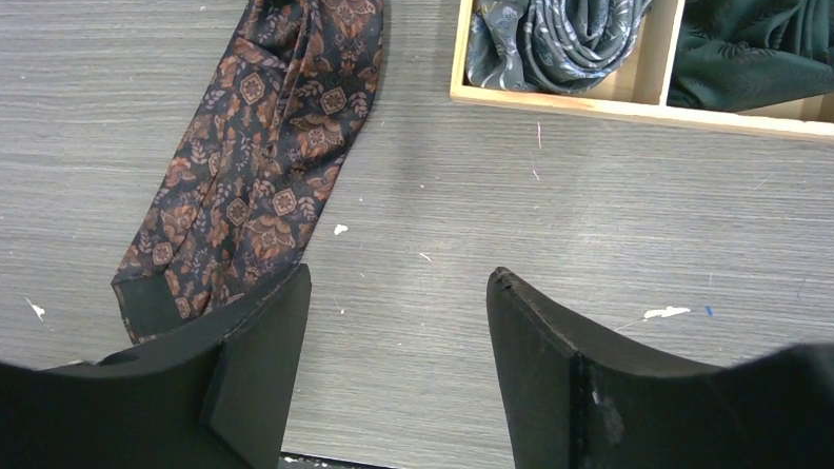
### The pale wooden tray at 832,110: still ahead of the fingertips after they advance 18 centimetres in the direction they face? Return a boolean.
False

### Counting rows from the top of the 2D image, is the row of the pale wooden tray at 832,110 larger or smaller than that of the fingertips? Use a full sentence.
The row number is smaller for the pale wooden tray at 832,110.

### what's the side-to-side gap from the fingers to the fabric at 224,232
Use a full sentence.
Laterally, the fabric at 224,232 lies away from the gripper tips by 13.2 centimetres left.

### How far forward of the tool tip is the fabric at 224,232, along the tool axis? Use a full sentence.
The along-axis distance from the fingertips to the fabric at 224,232 works out to 13.3 centimetres.

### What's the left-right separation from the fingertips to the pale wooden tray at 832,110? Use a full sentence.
The left-right offset of the pale wooden tray at 832,110 with respect to the end effector is 23.7 centimetres right.

